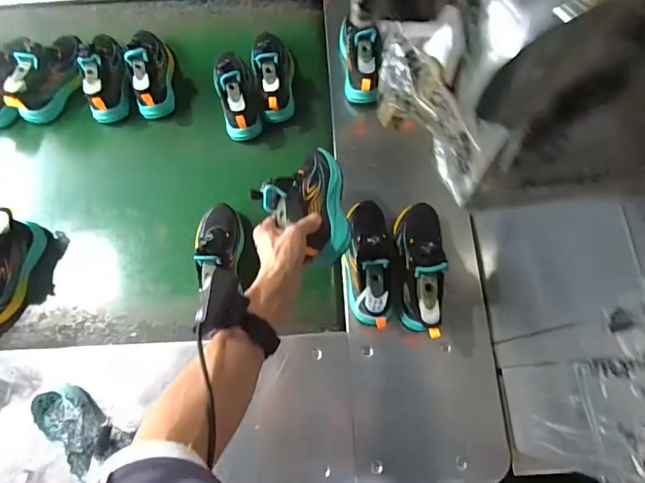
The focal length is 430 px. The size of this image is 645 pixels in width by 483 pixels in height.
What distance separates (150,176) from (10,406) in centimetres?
46.1

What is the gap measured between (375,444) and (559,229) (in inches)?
17.00

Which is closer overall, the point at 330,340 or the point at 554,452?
the point at 554,452

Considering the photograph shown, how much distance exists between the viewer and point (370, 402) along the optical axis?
0.71 m

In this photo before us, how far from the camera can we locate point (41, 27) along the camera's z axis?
98.8 cm

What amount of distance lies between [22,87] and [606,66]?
950 mm

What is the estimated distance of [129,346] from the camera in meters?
0.77

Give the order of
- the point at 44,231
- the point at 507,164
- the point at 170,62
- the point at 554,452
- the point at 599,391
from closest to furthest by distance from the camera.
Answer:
1. the point at 507,164
2. the point at 599,391
3. the point at 554,452
4. the point at 44,231
5. the point at 170,62

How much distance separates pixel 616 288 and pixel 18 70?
101.1cm

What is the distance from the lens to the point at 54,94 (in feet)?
2.89

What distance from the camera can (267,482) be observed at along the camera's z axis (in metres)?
0.66

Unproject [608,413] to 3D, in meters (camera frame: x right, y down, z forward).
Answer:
(0.286, 0.172, 0.433)

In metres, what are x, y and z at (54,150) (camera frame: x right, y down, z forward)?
(-0.534, -0.181, 0.862)

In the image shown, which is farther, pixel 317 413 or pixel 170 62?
pixel 170 62

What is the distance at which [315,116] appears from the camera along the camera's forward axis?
884mm

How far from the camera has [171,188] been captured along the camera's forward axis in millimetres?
858

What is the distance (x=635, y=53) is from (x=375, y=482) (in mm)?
664

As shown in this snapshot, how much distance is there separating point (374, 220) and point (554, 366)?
34.8 cm

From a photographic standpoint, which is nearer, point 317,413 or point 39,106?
point 317,413

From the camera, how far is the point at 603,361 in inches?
17.34

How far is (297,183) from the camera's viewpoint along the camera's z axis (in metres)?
0.62

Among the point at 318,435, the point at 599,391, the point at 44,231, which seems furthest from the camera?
the point at 44,231

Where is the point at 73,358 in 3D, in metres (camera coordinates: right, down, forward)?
(-0.421, 0.198, 0.731)
